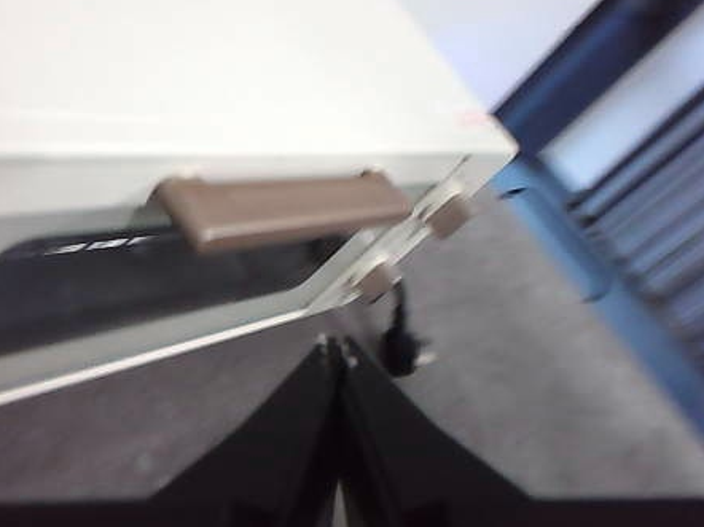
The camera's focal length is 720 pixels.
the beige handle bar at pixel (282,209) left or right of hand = left
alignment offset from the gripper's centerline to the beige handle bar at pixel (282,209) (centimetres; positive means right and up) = -2.2, -2.5
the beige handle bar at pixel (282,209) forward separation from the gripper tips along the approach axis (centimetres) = 15.8
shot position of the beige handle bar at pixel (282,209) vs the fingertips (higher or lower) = higher
